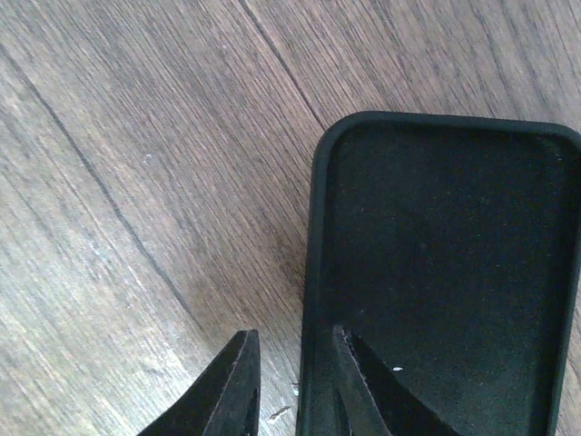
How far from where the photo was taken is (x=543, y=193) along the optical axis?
10.6 centimetres

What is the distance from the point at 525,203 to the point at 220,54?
0.10 metres

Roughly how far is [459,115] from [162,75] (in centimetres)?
8.4

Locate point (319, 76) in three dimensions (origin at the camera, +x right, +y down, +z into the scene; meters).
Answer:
(0.007, -0.041, 0.101)

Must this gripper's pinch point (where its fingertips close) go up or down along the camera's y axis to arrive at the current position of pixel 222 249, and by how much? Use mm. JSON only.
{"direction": "up", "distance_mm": 26}

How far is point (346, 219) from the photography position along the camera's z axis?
0.10 metres

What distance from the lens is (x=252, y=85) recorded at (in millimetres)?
100

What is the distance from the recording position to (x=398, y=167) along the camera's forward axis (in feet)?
0.34

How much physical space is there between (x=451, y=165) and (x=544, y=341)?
0.06 m

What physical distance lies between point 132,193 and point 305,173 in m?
0.05

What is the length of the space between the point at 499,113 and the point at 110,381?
0.466 feet

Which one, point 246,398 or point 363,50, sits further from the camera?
point 363,50

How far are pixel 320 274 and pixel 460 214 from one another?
0.148 feet

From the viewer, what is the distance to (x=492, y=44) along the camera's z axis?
10.2 centimetres

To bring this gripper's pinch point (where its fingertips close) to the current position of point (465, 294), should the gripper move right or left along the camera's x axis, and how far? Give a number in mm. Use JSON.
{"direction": "right", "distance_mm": 51}

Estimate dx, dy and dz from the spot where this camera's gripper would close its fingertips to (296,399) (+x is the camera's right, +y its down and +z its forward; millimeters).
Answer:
(0, 21, 15)

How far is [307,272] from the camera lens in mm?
104

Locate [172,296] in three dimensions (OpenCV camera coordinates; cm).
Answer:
(-3.6, 2.2, 10.5)

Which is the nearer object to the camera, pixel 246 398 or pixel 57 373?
pixel 246 398

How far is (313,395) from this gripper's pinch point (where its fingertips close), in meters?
0.02

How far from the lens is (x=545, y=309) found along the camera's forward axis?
110 mm

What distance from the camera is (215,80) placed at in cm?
9.9

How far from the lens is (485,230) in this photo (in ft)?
0.35

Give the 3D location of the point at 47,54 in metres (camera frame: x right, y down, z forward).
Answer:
(-0.067, -0.045, 0.096)

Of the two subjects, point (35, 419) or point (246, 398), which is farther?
point (35, 419)
